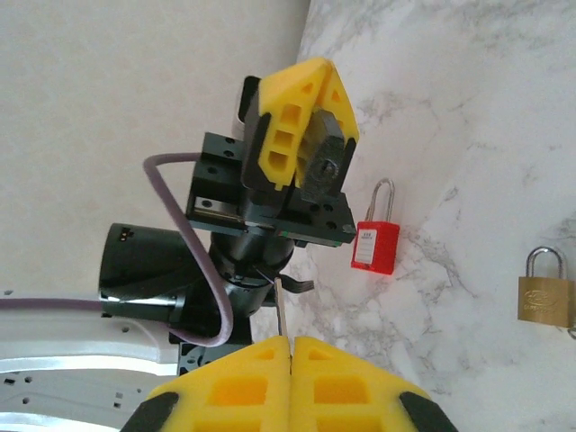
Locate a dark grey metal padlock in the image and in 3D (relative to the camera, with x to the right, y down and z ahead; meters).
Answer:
(324,166), at (0.015, -0.021, 0.146)

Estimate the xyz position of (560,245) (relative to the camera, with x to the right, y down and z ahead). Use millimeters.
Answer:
(147, 14, 189)

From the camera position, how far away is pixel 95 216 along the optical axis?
0.66 meters

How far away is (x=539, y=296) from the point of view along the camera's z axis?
184mm

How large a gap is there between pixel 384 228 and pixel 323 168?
0.18 m

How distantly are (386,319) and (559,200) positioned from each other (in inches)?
6.29

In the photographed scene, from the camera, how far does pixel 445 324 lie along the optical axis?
9.74 inches

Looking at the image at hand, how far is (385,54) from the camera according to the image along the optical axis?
1.288ft

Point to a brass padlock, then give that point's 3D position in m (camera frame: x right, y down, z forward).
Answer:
(544,297), at (0.133, 0.041, 0.182)

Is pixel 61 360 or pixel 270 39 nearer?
pixel 61 360

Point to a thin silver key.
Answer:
[279,308]

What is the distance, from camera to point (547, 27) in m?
0.22

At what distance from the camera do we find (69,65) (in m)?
0.62

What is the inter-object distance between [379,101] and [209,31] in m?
0.47

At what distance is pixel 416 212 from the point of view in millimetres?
296

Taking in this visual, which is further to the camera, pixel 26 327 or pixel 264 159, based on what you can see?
pixel 26 327

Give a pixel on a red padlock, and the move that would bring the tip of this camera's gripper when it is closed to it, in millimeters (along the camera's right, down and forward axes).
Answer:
(375,245), offset (75, -13, 213)

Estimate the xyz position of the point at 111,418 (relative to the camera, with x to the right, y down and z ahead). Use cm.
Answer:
(-18.2, 20.6, 36.1)

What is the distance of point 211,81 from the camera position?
70.6 centimetres

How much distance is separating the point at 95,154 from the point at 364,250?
555mm

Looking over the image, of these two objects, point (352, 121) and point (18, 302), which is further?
point (18, 302)
